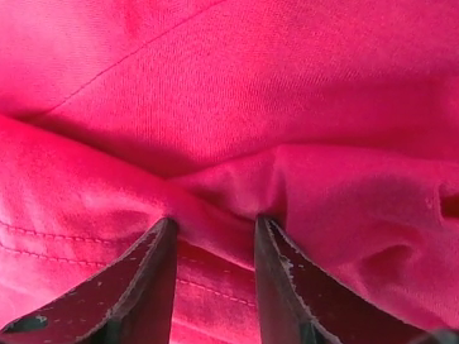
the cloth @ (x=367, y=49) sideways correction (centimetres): right by 3.4
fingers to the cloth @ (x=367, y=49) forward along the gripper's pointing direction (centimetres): 0.5
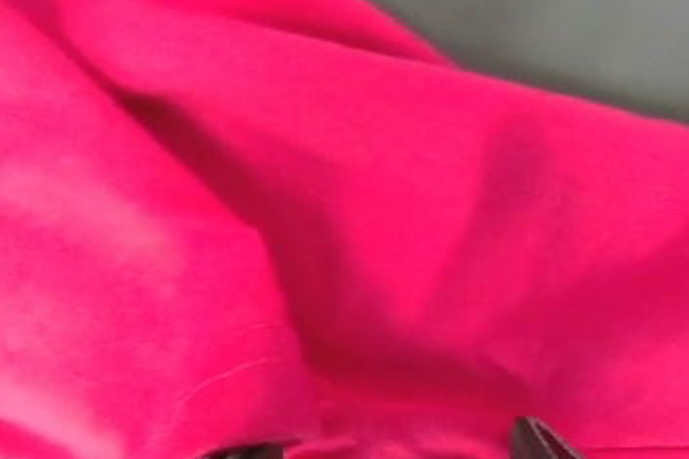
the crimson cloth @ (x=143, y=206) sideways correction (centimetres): left by 4.3
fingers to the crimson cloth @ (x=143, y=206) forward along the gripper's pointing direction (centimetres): 2.1
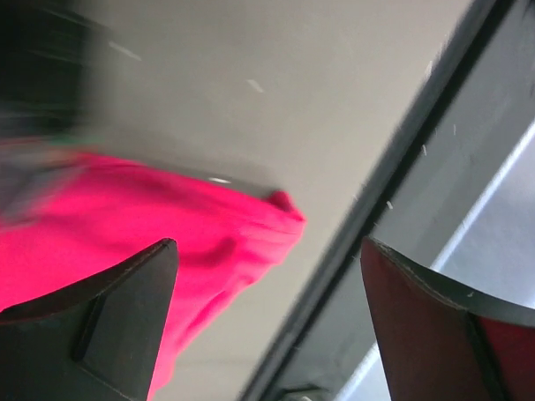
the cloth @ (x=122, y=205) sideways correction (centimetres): left by 8.1
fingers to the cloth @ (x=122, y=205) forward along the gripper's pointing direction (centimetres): 4.0
